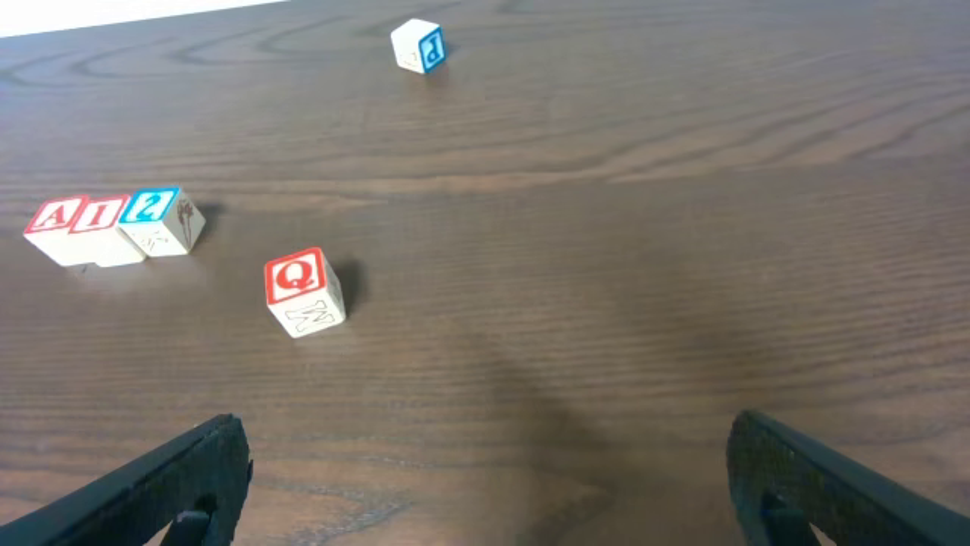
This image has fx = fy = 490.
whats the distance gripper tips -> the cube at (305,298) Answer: About 17 cm straight-line.
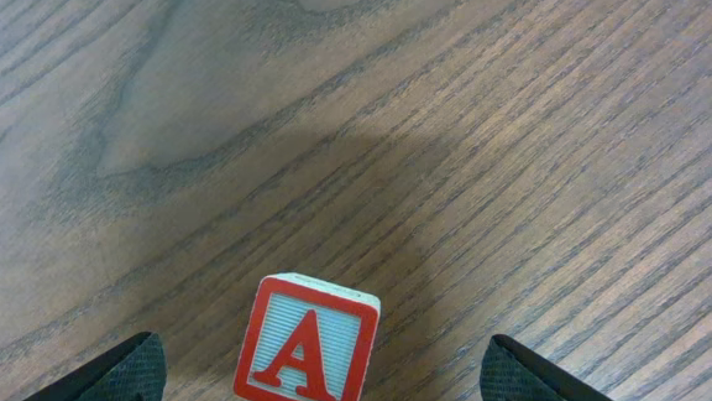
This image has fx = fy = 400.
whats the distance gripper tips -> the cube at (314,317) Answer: About 1 cm straight-line.
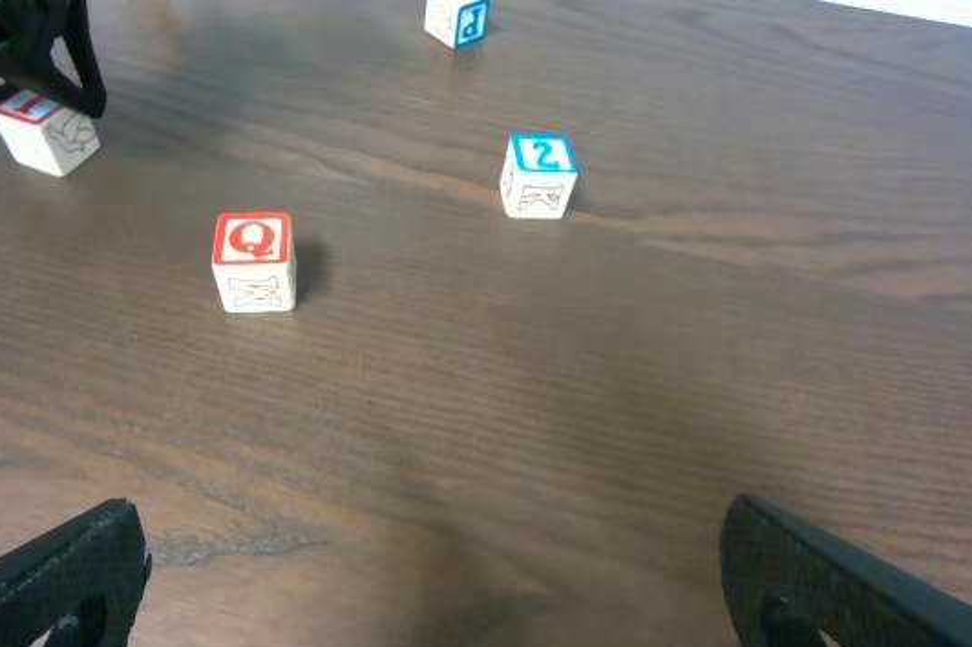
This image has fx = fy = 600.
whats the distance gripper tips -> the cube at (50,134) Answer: About 29 cm straight-line.
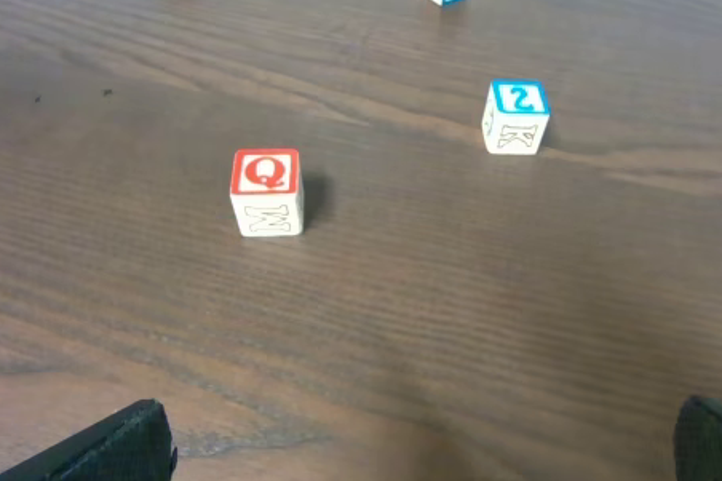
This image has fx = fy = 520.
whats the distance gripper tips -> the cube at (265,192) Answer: About 17 cm straight-line.
